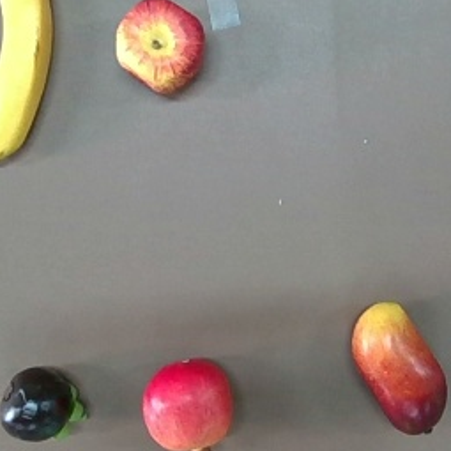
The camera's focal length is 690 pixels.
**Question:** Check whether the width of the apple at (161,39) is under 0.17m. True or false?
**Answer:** True

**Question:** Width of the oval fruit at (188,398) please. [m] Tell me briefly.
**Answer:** That'd be about 0.074m.

